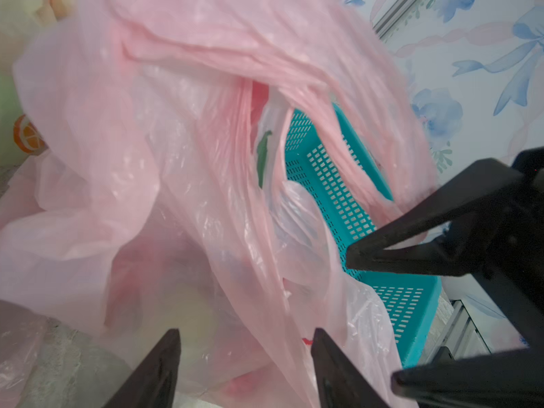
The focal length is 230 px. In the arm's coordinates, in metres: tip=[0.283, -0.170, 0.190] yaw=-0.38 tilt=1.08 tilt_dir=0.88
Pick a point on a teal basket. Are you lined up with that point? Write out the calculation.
Teal basket: at (342, 198)
Going straight down, the gripper lands at: (159, 344)
Gap right in the image ≈ 0.296 m
Gap up in the image ≈ 0.234 m
Image right, in the arm's axes = (cos(yaw), sin(yaw)) = (cos(-0.38), sin(-0.38)) = (0.929, -0.371)
Image up, in the arm's axes = (-sin(yaw), cos(yaw)) = (0.371, 0.929)
Move = gap right × image right + gap up × image up = 0.296 × (0.929, -0.371) + 0.234 × (0.371, 0.929) = (0.362, 0.108) m
Goal = tip + move = (0.283, -0.170) + (0.362, 0.108) = (0.645, -0.062) m
Length of the move = √(0.362² + 0.108²) = 0.378 m
Lined up (within 0.02 m)? 0.378 ≥ 0.02, so no
